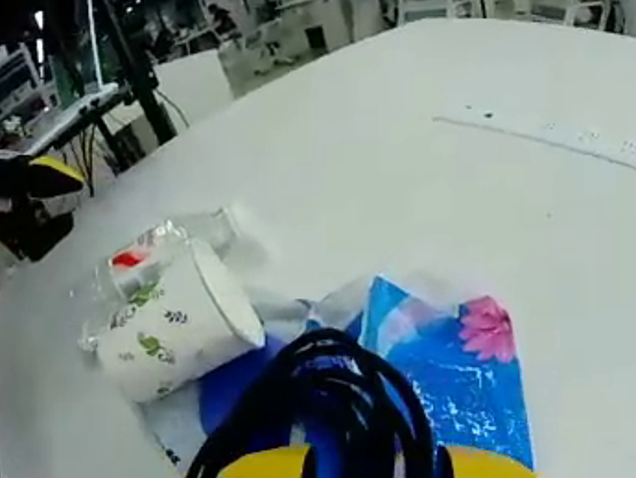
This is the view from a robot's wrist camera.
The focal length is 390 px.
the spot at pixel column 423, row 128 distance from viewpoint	15.4 inches
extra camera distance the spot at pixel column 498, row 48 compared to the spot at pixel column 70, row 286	7.6 inches
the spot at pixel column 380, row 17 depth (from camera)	125.7 inches
